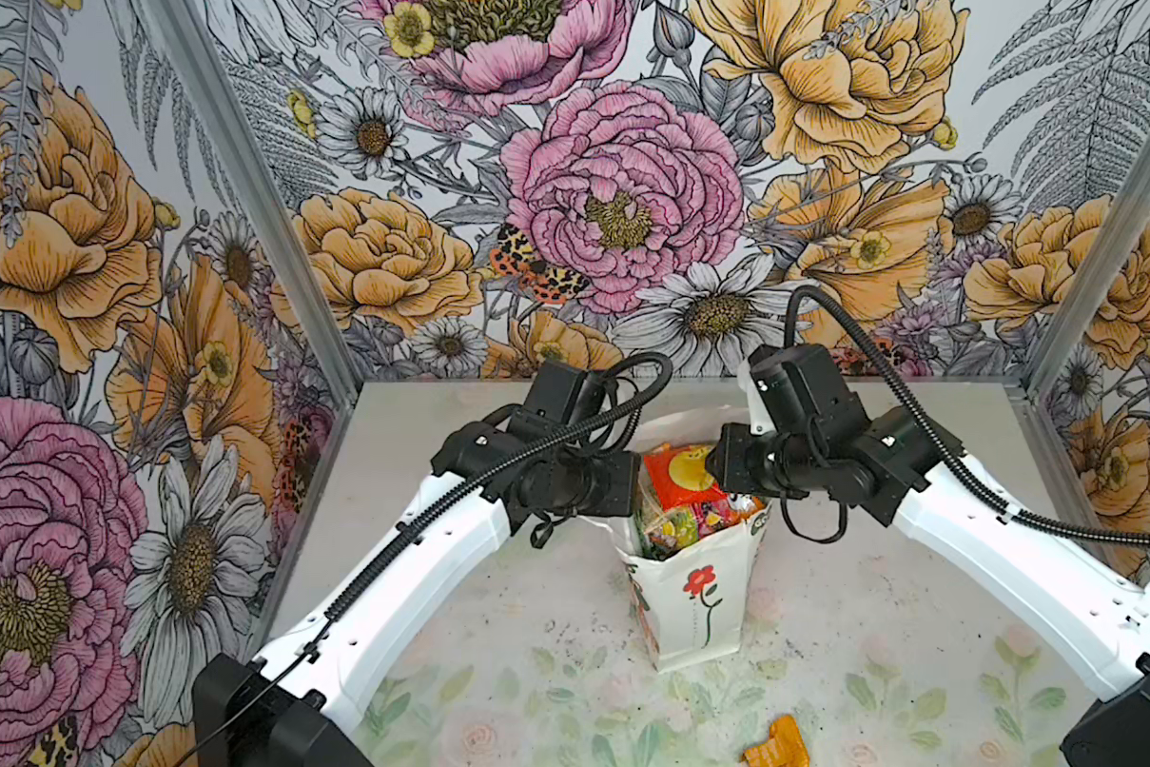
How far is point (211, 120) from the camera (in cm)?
87.4
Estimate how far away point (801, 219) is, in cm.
103.9
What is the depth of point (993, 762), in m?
0.847
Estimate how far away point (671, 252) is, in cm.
107.3
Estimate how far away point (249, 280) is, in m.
0.972
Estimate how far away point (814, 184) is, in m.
0.999
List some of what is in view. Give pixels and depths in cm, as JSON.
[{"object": "small orange snack packet", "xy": [784, 754], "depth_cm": 83.8}]
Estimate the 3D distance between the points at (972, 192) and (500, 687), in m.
0.919
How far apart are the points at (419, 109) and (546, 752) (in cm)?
80.4
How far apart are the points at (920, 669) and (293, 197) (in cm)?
104.7
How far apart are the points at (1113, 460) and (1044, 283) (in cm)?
29.1
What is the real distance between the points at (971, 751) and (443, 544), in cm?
68.9
